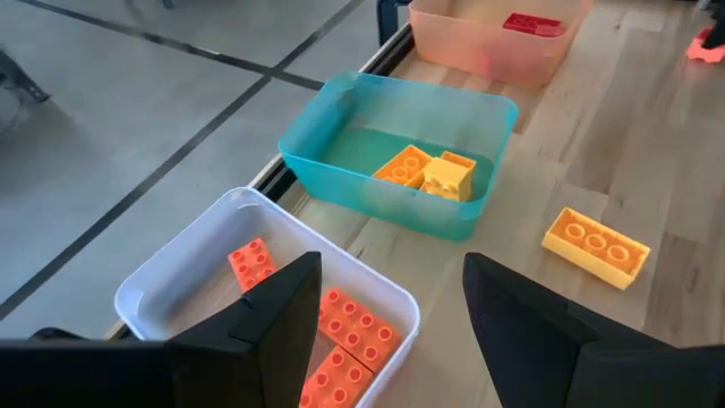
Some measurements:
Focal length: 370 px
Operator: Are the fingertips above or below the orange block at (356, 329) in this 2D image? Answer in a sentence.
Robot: In the 2D image, the fingertips are above the orange block at (356, 329).
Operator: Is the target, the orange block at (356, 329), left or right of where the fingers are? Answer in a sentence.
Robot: It's left for the orange block at (356, 329).
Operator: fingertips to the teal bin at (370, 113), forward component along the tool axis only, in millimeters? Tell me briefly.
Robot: Approximately 325 millimetres.
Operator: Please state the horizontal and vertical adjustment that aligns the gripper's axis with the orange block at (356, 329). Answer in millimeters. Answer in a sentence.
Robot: It's 17 millimetres left and 115 millimetres down in the gripper's frame.
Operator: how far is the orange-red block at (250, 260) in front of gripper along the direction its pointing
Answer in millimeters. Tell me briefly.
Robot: Looks like 179 millimetres.
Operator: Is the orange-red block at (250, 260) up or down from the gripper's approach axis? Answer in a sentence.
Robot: Move the gripper down.
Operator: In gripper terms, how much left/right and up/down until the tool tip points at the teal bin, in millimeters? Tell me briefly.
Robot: Roughly 4 millimetres left and 14 millimetres up.
